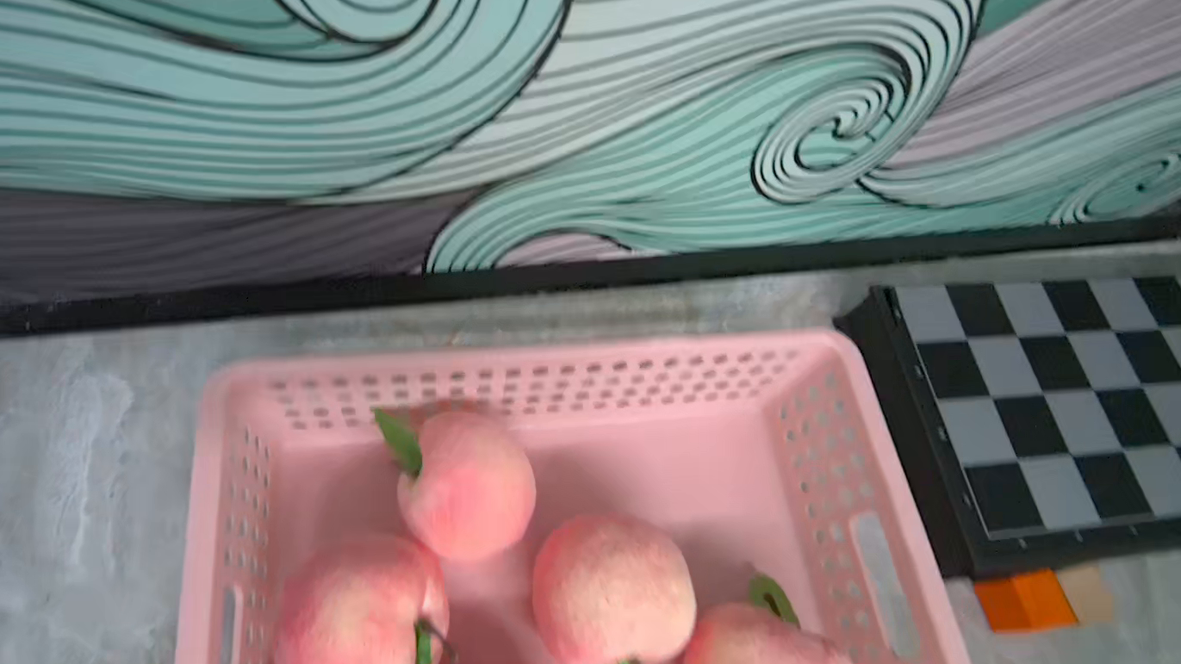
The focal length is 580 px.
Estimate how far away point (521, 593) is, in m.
0.330
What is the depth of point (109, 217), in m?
0.343
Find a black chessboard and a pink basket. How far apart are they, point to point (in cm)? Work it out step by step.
Black chessboard: at (1128, 413), depth ≈ 37.6 cm
Pink basket: at (715, 435), depth ≈ 38.9 cm
Difference across the image ≈ 26.6 cm
Depth difference = 38.9 − 37.6 = 1.3 cm
Distance = √(difference across the image² + depth difference²) = √(26.6² + 1.3²) = 26.6 cm
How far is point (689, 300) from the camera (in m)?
0.425
